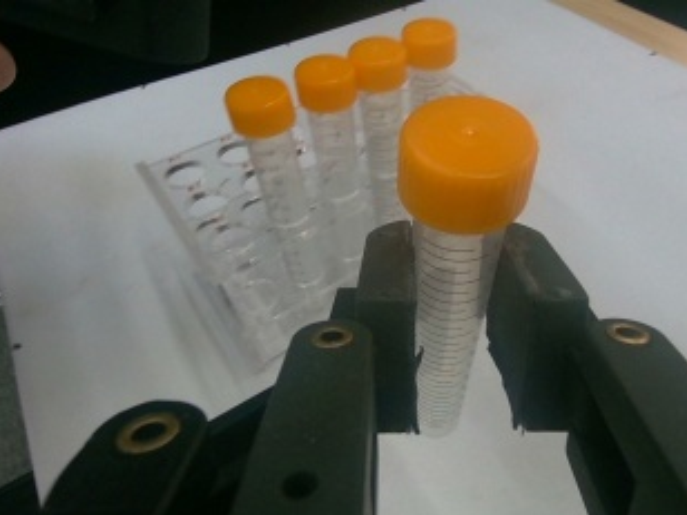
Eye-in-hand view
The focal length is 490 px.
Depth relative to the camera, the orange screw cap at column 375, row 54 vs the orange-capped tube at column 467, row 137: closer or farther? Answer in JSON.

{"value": "farther"}

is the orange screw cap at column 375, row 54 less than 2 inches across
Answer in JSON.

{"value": true}

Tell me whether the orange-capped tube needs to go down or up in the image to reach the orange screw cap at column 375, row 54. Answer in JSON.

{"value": "up"}

